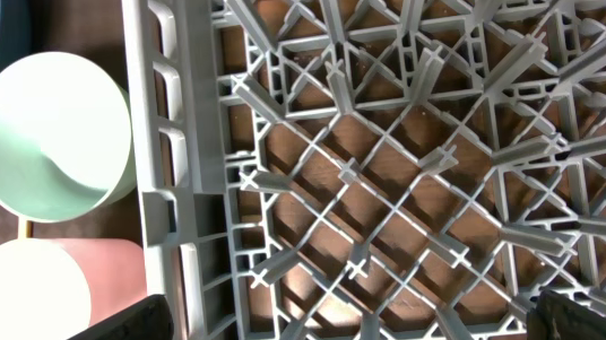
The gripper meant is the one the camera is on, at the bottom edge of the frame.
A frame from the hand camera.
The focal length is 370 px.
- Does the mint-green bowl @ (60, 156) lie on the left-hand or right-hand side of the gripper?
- left
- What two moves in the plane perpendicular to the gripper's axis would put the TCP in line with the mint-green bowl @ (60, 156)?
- left: 9.2 inches, down: 1.1 inches
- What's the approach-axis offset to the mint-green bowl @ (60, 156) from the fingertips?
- 8.2 inches
